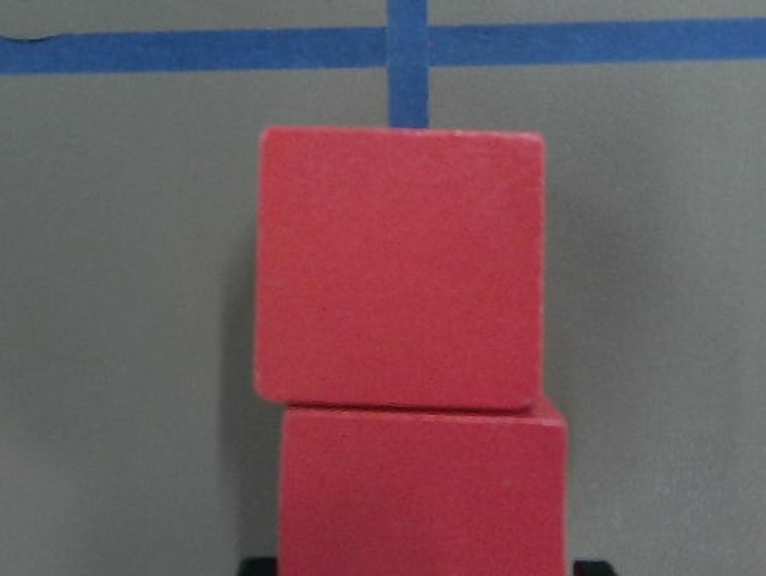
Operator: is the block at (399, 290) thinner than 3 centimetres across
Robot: No
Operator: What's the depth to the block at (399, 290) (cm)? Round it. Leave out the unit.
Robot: 13
